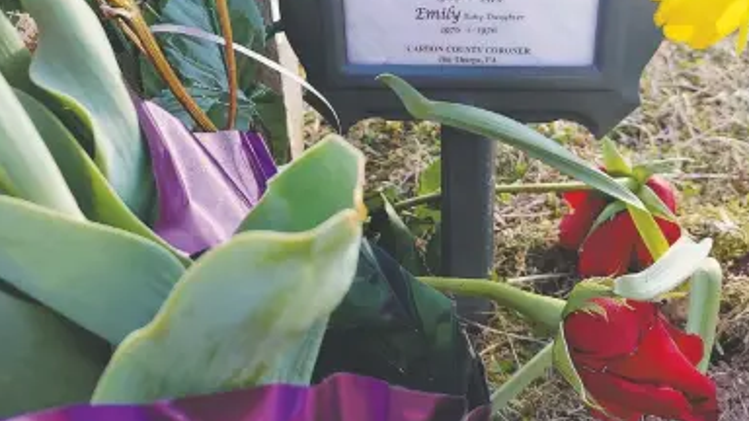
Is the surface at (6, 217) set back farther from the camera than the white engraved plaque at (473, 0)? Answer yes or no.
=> No
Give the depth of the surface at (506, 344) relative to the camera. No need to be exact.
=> Estimated at 862 millimeters.
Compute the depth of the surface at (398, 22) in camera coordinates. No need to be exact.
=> It's about 700 millimeters away.
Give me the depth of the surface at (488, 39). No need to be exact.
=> The depth is 702 millimeters.
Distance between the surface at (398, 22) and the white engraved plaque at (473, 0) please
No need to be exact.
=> Best guess: 35 millimeters.
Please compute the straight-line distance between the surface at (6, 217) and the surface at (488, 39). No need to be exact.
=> Straight line: 291 millimeters.
